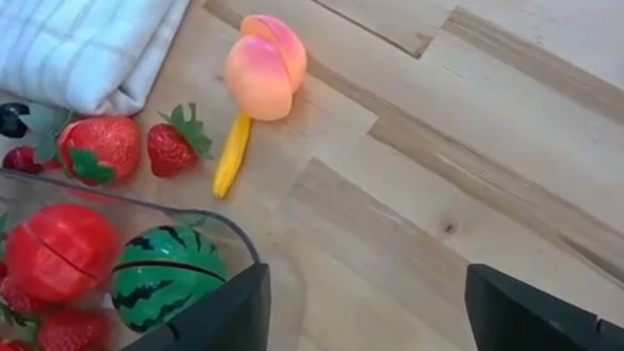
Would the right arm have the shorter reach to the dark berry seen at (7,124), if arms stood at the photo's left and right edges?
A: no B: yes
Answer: A
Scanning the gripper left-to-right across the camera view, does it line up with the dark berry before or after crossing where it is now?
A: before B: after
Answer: A
